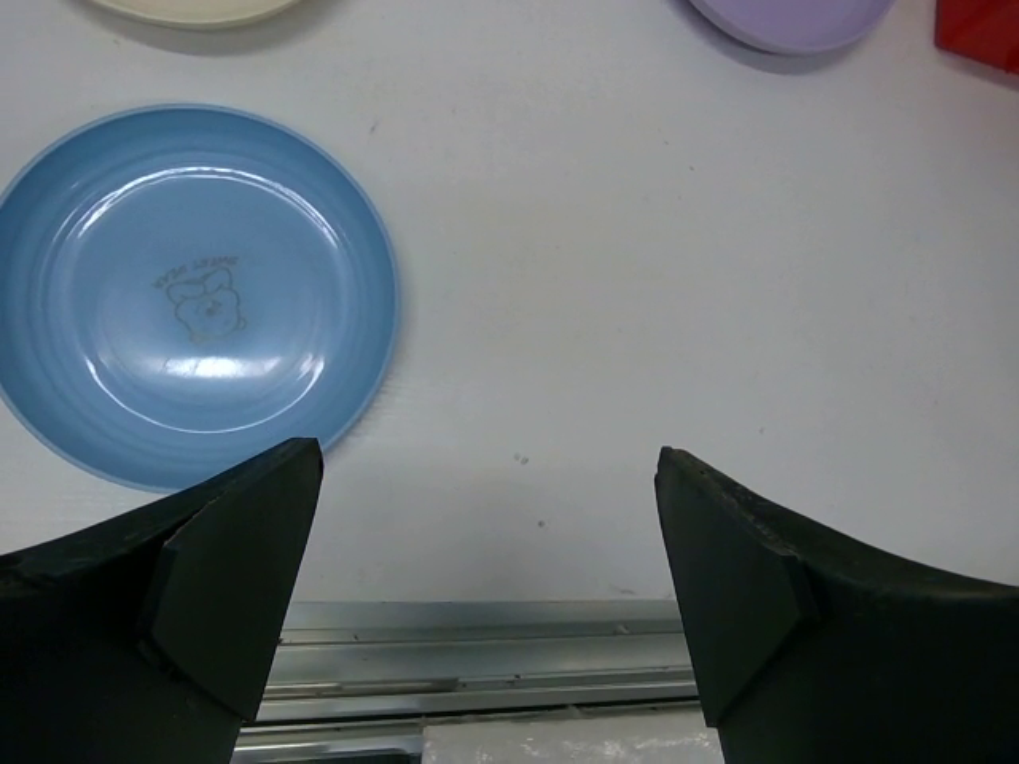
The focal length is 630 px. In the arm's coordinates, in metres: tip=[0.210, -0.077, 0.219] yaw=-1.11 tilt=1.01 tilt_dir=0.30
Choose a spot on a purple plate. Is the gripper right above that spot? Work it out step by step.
Purple plate: pixel (793, 27)
Where the gripper would land: (405, 455)
Error right in the picture ≈ 0.260 m
Error up in the picture ≈ 0.299 m
Picture right, in the arm's axes = (cos(yaw), sin(yaw)) = (cos(-1.11), sin(-1.11)) = (0.445, -0.896)
Picture up, in the arm's axes = (-sin(yaw), cos(yaw)) = (0.896, 0.445)
Move = error right * picture right + error up * picture up = 0.260 * (0.445, -0.896) + 0.299 * (0.896, 0.445) = (0.384, -0.100) m
New position = tip + move = (0.210, -0.077) + (0.384, -0.100) = (0.594, -0.177) m
Length of the move = sqrt(0.384^2 + (-0.100)^2) = 0.397 m
Lined up (within 0.02 m)? 0.397 >= 0.02, so no
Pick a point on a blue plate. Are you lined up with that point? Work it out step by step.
Blue plate: pixel (199, 303)
Where the gripper would land: (405, 455)
Error right in the picture ≈ -0.111 m
Error up in the picture ≈ 0.078 m
Picture right, in the arm's axes = (cos(yaw), sin(yaw)) = (cos(-1.11), sin(-1.11)) = (0.445, -0.896)
Picture up, in the arm's axes = (-sin(yaw), cos(yaw)) = (0.896, 0.445)
Move = error right * picture right + error up * picture up = -0.111 * (0.445, -0.896) + 0.078 * (0.896, 0.445) = (0.020, 0.134) m
New position = tip + move = (0.210, -0.077) + (0.020, 0.134) = (0.230, 0.057) m
Length of the move = sqrt(0.020^2 + 0.134^2) = 0.135 m
Lined up (within 0.02 m)? 0.135 >= 0.02, so no
